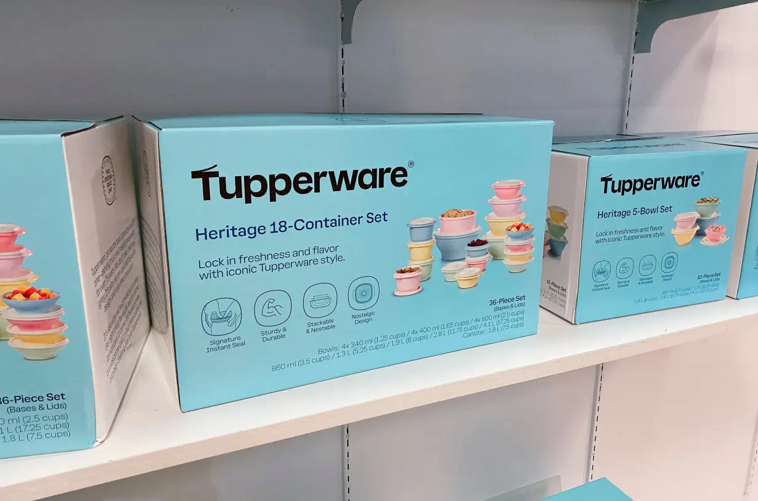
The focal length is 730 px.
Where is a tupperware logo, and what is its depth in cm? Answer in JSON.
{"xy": [297, 182], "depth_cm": 65.3}
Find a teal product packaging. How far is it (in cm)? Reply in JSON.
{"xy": [336, 241], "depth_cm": 68.7}
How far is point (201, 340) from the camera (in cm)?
65.9
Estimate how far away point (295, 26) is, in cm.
94.2
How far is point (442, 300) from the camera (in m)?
0.762
